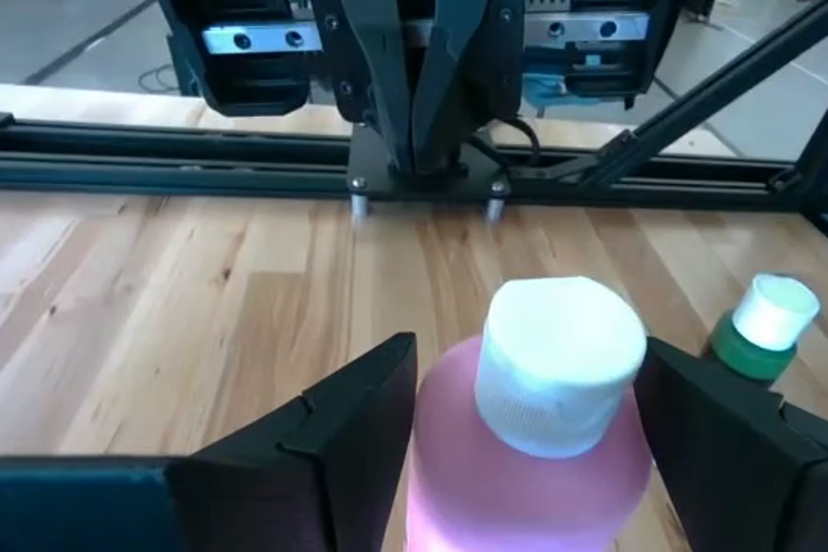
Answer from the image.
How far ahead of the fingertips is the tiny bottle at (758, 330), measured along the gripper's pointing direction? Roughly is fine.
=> 9 centimetres
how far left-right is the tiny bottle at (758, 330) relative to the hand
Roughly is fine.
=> right by 11 centimetres
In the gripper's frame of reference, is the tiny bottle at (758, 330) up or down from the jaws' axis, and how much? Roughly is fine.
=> down by 4 centimetres
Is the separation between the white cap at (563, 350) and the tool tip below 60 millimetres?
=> yes
